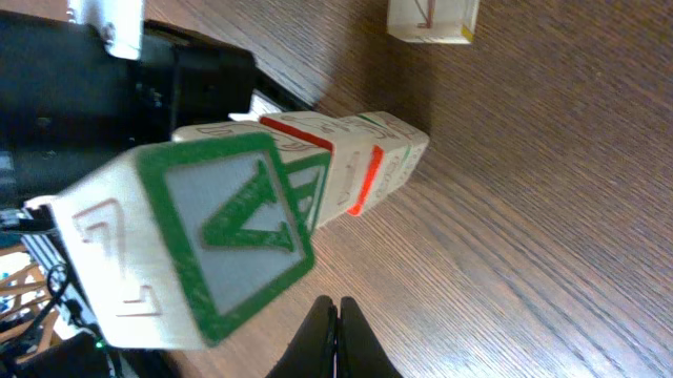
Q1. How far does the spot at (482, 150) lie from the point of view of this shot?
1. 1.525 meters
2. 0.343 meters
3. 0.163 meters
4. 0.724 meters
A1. 3

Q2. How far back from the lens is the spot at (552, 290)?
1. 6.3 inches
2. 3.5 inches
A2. 1

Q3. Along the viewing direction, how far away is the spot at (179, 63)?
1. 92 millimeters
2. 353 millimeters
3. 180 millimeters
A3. 1

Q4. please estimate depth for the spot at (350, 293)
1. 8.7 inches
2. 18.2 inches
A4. 1

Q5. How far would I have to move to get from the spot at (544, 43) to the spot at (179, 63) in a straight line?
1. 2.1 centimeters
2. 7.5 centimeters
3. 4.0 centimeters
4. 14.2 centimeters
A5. 4

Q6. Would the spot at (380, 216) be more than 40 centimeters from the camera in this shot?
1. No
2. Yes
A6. 1

